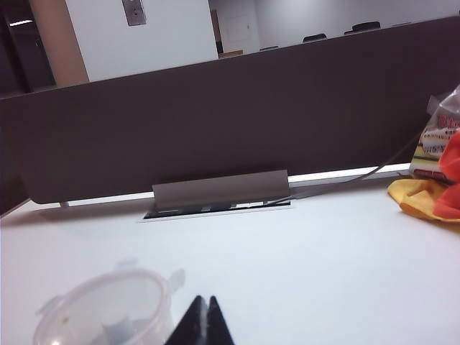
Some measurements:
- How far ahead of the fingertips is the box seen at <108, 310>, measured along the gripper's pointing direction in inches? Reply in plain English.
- Looks like 8.5 inches.
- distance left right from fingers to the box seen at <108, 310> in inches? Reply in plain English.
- Estimate: 6.5 inches to the left.
